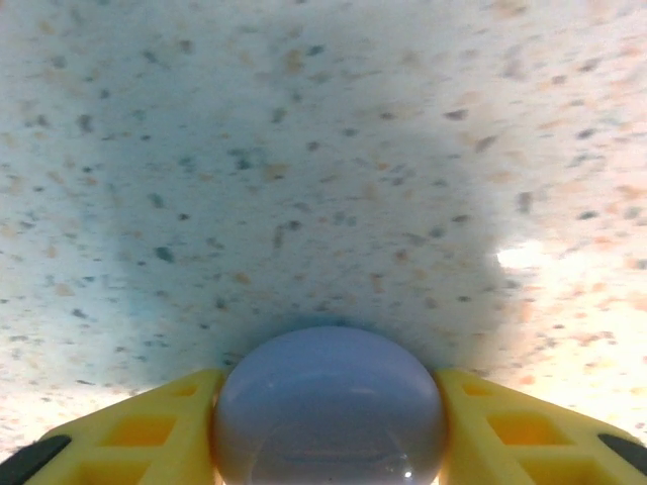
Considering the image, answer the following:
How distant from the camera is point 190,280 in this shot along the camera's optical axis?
85mm

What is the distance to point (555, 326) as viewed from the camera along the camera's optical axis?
0.085 meters

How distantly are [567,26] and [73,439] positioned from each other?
103mm

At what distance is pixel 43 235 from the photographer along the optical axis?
8.3cm

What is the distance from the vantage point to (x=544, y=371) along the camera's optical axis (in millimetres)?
90

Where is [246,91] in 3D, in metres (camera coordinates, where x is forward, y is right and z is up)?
(0.069, -0.014, 0.027)

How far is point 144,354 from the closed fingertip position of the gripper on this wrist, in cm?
4.6

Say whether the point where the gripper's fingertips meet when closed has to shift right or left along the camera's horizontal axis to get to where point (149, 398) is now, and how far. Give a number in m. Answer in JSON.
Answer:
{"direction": "left", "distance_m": 0.036}

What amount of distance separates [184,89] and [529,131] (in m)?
0.061

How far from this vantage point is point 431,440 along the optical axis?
0.076 metres

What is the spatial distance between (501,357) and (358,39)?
2.86 inches

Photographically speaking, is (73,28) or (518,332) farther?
(518,332)

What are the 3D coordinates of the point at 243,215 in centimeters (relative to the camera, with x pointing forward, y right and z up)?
(7.8, -1.6, 0.6)

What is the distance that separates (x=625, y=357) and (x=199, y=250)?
0.096 meters

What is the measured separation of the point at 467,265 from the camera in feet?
0.264

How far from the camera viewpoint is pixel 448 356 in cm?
9.0

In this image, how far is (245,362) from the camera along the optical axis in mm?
80

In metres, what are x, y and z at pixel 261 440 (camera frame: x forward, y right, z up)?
(0.073, -0.012, -0.036)

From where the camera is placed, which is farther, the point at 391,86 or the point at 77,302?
the point at 77,302

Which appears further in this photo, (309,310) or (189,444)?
(309,310)

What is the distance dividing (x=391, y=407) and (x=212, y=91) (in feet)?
0.214

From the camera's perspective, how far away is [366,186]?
0.245 feet

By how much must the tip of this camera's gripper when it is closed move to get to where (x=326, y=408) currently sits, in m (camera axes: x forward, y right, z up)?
(-0.022, -0.001, 0.005)
